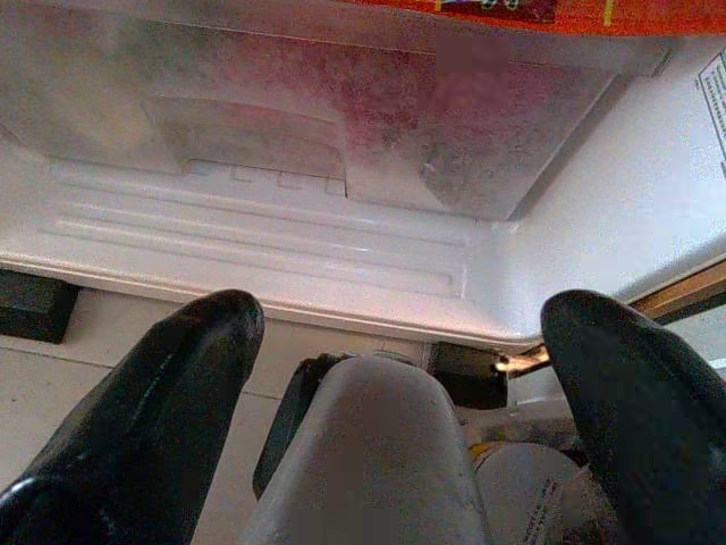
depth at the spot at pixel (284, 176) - 18.2 in
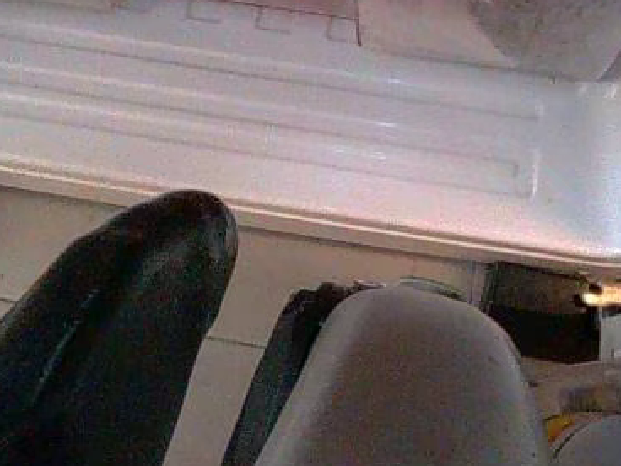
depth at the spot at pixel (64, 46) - 18.7 in
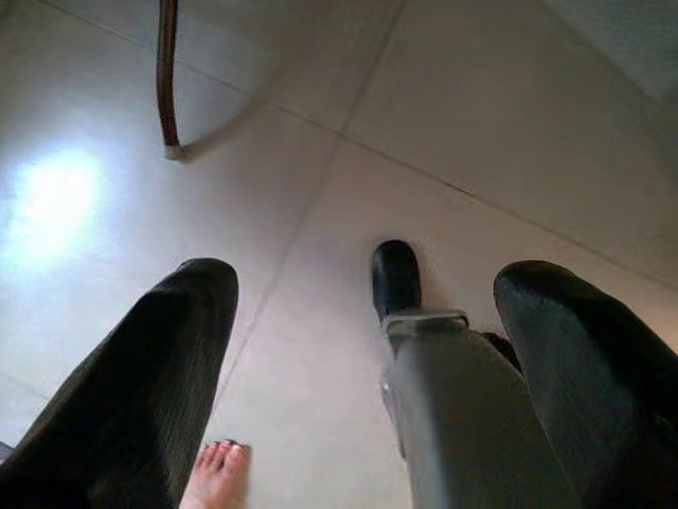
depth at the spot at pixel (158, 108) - 22.2 in
